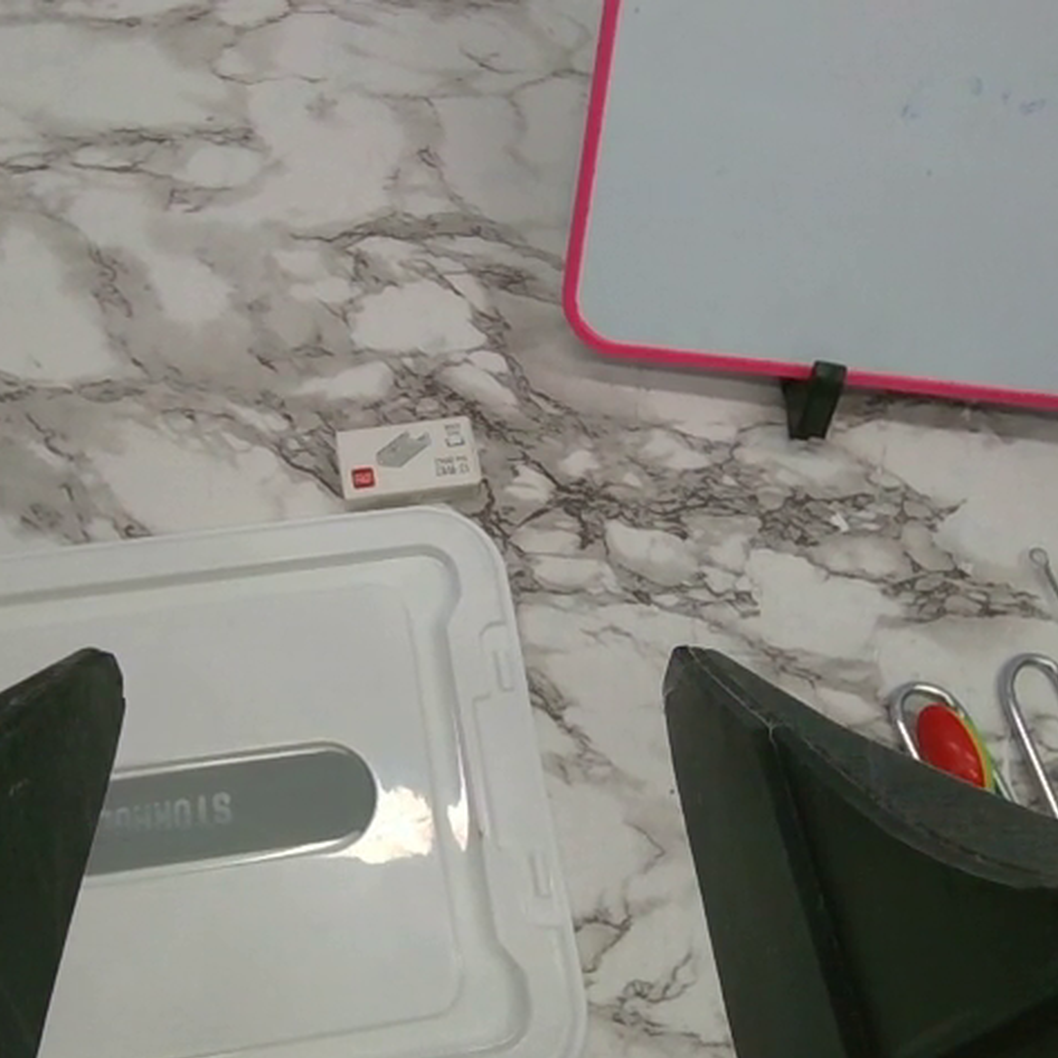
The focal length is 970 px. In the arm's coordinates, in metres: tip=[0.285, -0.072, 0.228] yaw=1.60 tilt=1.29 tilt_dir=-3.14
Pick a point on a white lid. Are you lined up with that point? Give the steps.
White lid: at (159, 649)
Going straight down, the gripper lands at: (381, 841)
Gap right in the picture ≈ -0.083 m
Gap up in the picture ≈ 0.069 m
Picture right, in the arm's axes = (cos(yaw), sin(yaw)) = (cos(1.60), sin(1.60)) = (-0.029, 1.000)
Picture up, in the arm's axes = (-sin(yaw), cos(yaw)) = (-1.000, -0.029)
Move = gap right × picture right + gap up × picture up = -0.083 × (-0.029, 1.000) + 0.069 × (-1.000, -0.029) = (-0.067, -0.085) m
New position = tip + move = (0.285, -0.072) + (-0.067, -0.085) = (0.218, -0.157) m
Length of the move = √((-0.067)² + (-0.085)²) = 0.108 m
Lined up (within 0.02 m)? 0.108 ≥ 0.02, so no
